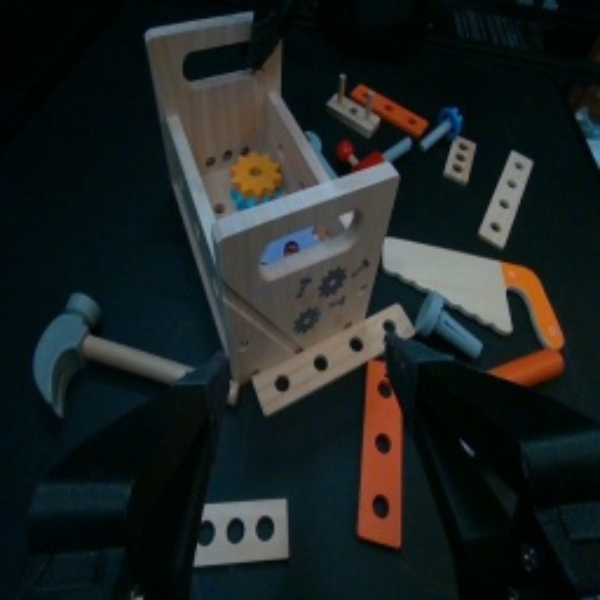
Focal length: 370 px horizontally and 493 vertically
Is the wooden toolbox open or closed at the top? Open at the top
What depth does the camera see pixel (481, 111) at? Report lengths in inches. approximately 19.4 inches
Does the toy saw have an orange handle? Yes, the toy saw has an orange handle.
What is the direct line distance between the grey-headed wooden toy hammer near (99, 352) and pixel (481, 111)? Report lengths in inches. approximately 19.9 inches
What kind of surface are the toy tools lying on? They are lying on a dark, plain surface.
